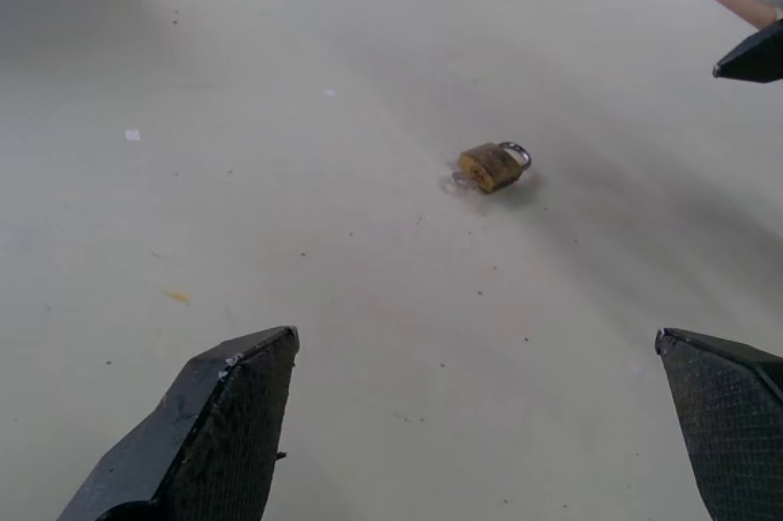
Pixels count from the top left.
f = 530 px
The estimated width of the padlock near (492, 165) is 2.3 cm.
